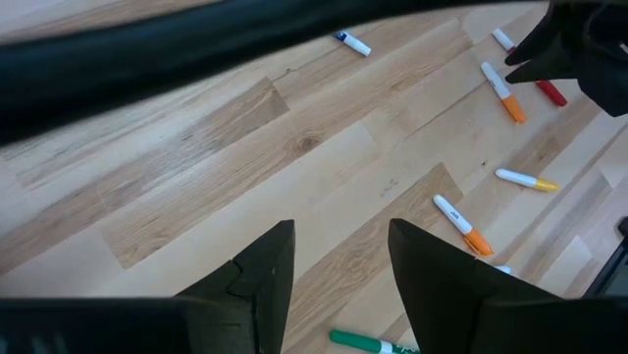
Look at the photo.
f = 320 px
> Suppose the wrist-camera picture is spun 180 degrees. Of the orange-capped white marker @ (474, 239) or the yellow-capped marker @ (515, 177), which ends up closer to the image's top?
The orange-capped white marker.
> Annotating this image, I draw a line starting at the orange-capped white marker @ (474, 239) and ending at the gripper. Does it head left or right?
Left.
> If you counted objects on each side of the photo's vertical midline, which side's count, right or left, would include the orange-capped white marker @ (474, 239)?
Right.
